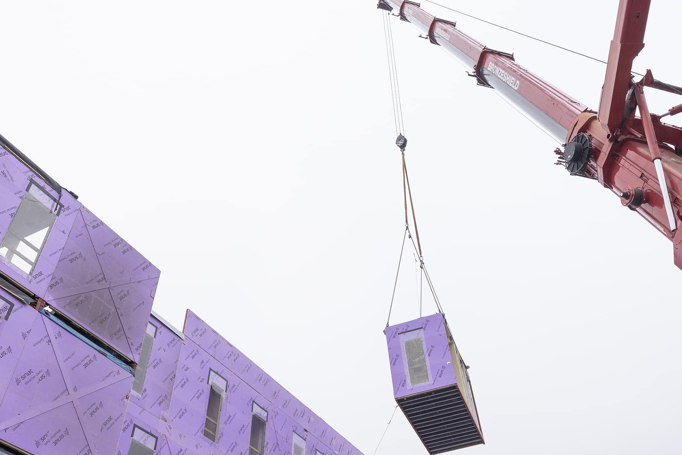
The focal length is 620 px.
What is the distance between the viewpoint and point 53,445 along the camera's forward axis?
11.0 m

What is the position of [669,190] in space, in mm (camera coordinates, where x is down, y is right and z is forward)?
(-588, 5284, 9803)

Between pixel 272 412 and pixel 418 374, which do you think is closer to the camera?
pixel 418 374

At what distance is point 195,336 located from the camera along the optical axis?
18.3 metres

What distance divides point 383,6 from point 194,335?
16937mm

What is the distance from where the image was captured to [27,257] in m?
11.8

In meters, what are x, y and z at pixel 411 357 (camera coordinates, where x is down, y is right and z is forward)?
(3.68, 1.98, 17.44)

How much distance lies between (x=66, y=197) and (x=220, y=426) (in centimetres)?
848

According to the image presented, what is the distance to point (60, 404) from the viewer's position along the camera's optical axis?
37.4ft

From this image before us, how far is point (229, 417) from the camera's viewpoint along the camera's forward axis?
737 inches

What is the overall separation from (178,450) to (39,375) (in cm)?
596

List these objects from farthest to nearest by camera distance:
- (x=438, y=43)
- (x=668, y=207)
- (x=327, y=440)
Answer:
(x=327, y=440) > (x=438, y=43) > (x=668, y=207)

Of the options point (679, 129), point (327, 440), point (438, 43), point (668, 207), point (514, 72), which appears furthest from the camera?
point (327, 440)

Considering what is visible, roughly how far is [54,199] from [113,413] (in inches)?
177

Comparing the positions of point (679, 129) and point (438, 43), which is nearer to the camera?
point (679, 129)

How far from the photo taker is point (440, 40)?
19.8 m

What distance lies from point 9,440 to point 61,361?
176 cm

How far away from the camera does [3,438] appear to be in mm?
10151

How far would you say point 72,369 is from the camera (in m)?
11.9

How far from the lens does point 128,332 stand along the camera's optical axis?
13710 millimetres

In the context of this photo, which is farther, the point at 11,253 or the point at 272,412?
the point at 272,412

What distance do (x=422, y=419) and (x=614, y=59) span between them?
38.0 feet

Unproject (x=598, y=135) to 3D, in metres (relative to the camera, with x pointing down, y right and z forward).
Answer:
(-1.75, 4.91, 11.67)
